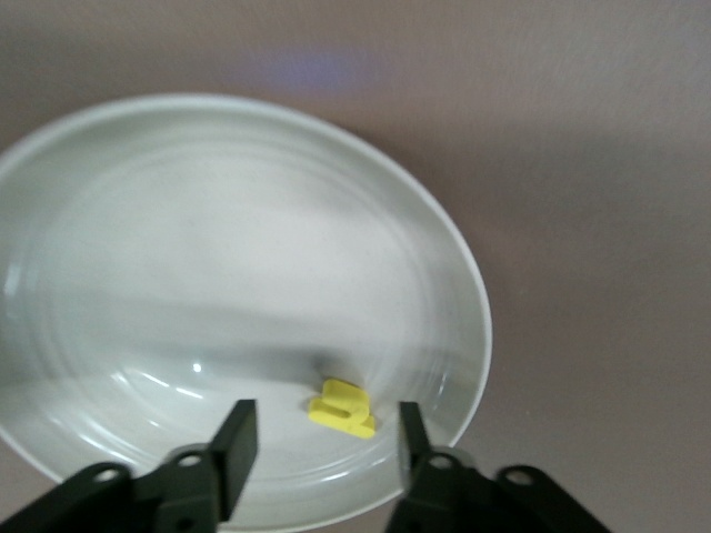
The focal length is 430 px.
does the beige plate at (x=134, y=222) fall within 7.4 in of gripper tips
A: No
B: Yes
B
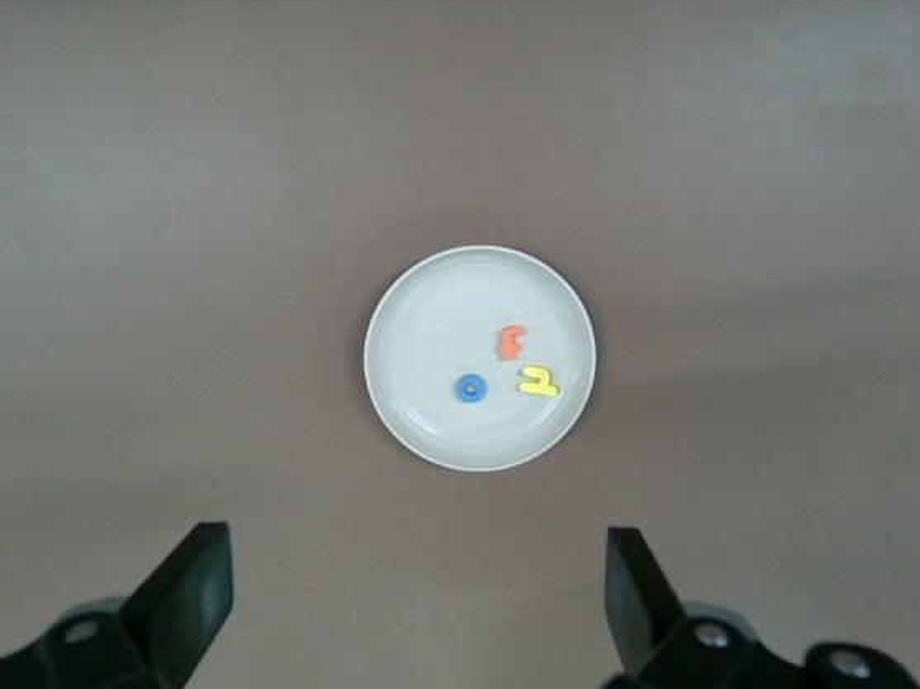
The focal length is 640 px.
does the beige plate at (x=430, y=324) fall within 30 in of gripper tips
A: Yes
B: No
A
